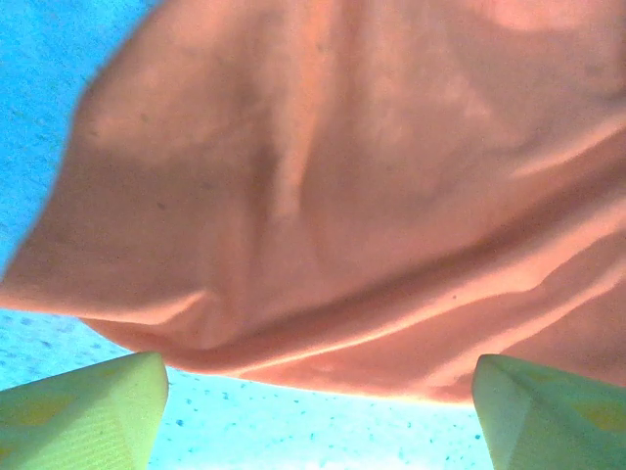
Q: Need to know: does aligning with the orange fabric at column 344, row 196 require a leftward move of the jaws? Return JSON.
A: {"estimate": false}
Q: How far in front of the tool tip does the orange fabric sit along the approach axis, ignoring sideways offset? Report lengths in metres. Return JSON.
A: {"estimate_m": 0.146}
